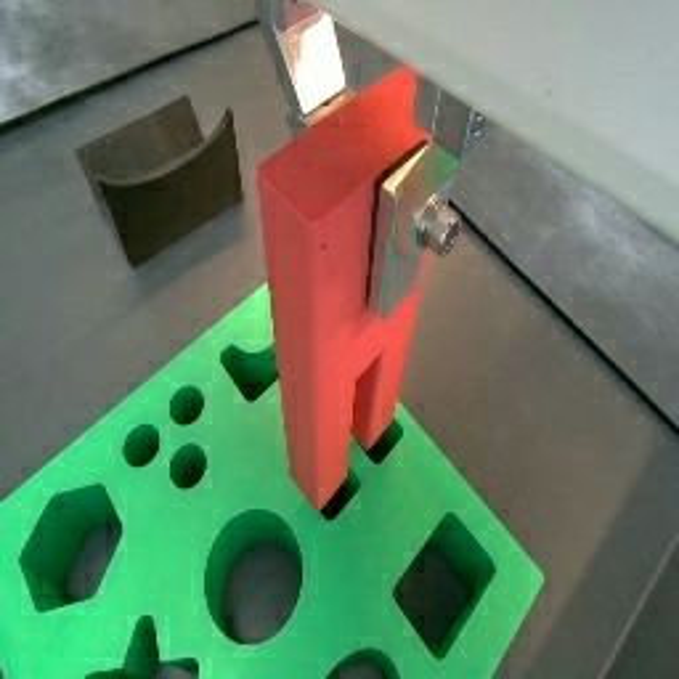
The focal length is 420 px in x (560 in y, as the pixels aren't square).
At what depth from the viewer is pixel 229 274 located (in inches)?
15.03

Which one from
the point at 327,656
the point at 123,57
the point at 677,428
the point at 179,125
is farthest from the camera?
the point at 123,57

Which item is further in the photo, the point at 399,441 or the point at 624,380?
the point at 624,380

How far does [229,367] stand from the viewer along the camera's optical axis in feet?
0.98

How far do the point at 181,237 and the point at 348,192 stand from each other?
1.077 ft

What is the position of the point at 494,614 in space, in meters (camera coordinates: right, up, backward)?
(0.087, -0.109, -0.220)

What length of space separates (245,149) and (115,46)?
203 mm

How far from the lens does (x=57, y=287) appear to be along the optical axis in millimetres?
369

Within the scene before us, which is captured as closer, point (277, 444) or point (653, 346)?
point (277, 444)

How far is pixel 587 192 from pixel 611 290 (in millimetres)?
68

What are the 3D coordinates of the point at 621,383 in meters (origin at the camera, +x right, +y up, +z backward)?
(0.243, -0.026, -0.344)

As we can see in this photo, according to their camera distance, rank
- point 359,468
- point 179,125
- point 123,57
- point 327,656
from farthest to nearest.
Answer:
point 123,57 > point 179,125 > point 359,468 > point 327,656

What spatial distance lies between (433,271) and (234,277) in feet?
0.61

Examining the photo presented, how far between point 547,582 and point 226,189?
361 mm

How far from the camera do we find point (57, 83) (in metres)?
0.47

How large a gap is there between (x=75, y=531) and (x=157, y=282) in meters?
0.17

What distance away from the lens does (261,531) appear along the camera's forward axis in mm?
265

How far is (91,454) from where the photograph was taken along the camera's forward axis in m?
0.25

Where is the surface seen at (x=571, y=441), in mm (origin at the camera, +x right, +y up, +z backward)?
(186, -58, -319)

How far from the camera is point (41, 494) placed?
0.24m

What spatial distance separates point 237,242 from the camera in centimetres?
39.9

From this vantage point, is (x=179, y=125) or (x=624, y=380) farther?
(x=179, y=125)

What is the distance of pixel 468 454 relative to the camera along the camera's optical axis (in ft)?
1.02
